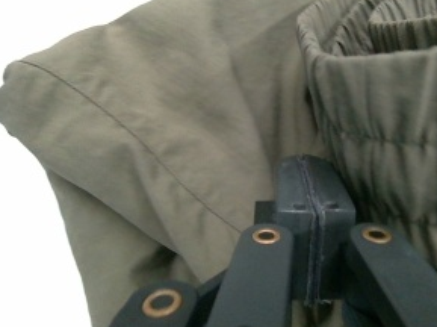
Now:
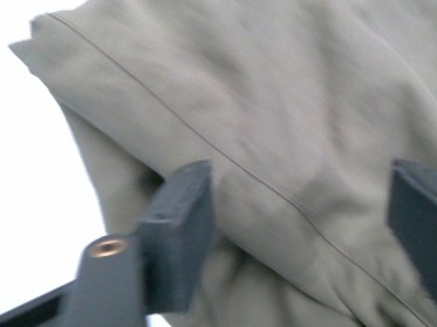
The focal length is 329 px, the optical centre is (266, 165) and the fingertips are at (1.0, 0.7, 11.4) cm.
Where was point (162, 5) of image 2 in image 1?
[147, 41]
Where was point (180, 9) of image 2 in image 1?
[166, 47]
